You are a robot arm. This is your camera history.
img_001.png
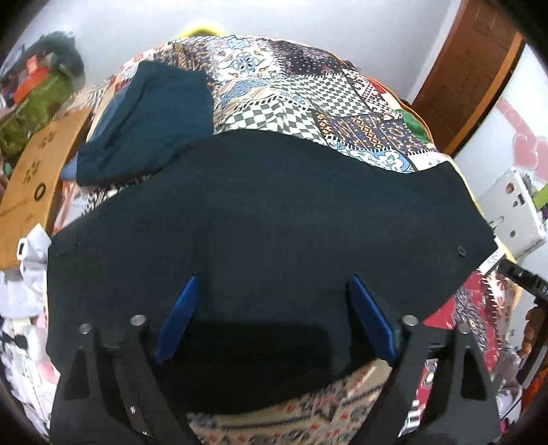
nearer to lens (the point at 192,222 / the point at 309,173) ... the point at 192,222
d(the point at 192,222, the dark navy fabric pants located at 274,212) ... 6.0 cm
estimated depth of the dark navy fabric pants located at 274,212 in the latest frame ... 15.3 cm
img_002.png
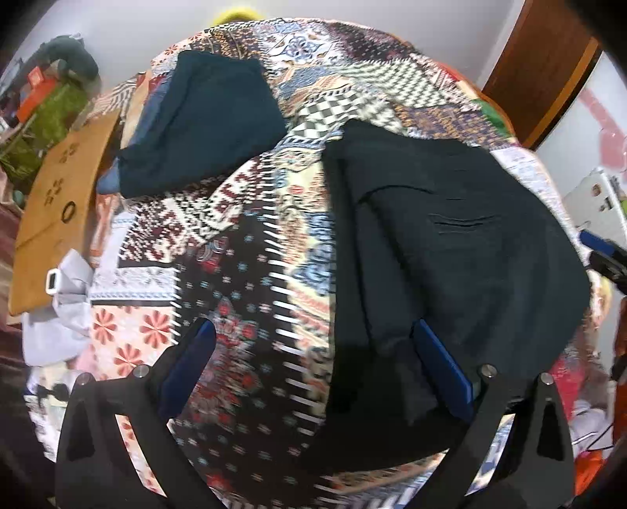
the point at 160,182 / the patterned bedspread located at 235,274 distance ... 18.7 cm
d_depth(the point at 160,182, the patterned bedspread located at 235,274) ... 7.1 cm
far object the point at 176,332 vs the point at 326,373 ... the point at 176,332
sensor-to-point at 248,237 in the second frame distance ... 18.5 cm
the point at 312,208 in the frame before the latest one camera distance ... 16.0 cm
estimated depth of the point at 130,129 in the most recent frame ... 33.4 cm
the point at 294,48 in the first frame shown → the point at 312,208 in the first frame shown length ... 64.7 cm
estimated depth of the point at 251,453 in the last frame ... 10.4 cm
